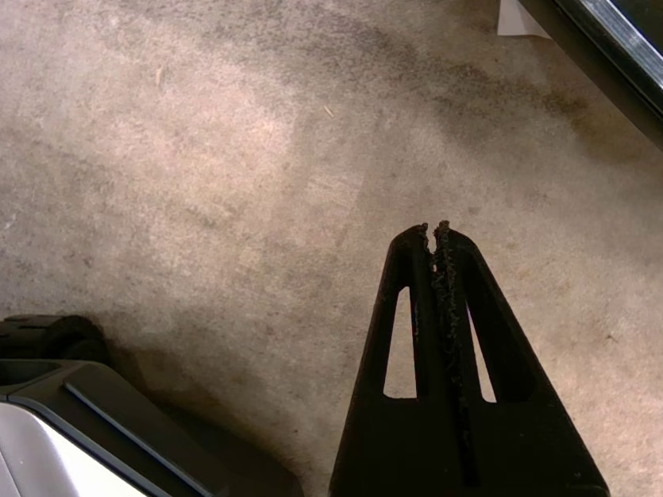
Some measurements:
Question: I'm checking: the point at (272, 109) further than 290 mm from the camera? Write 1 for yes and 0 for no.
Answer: 1

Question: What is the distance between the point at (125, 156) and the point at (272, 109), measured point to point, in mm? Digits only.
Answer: 155

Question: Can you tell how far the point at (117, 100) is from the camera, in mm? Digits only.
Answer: 532

